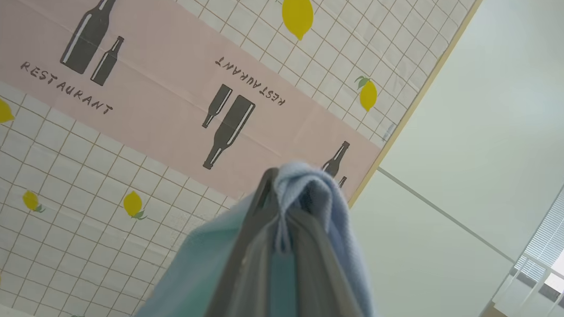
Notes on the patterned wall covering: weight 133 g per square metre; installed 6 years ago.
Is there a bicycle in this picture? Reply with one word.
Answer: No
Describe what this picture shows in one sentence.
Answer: A tilted view shows a wall covering with a grid pattern, yellow lemons and a pink band of dark bottles, beside a plain pale surface, with a blurry light-blue and grey object in the foreground.
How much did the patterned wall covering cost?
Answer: The photo doesn't show what the wall covering cost, so I can't tell.
how far away is the point at (488,109) from the camera in this shot
Give it in cm.
Answer: ~80.5 centimeters
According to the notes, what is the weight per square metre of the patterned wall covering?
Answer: 133 g per square metre
